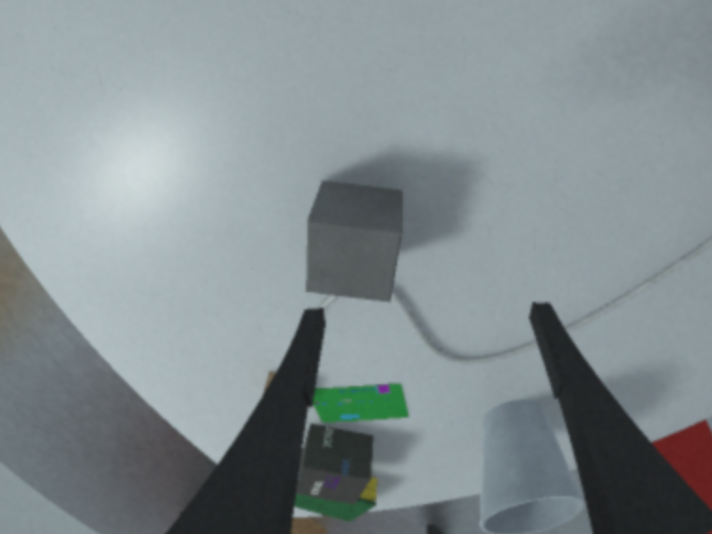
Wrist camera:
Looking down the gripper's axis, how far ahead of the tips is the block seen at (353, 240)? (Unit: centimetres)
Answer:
7.7 centimetres.
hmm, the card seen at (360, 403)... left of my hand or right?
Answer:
Left.
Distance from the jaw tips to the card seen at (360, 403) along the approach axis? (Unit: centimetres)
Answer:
12.3 centimetres.
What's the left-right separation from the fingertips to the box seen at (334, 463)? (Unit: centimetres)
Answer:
Left by 6.7 centimetres.
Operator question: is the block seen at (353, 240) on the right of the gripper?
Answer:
No.
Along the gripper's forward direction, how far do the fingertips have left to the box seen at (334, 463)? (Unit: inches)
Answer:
3.2 inches.
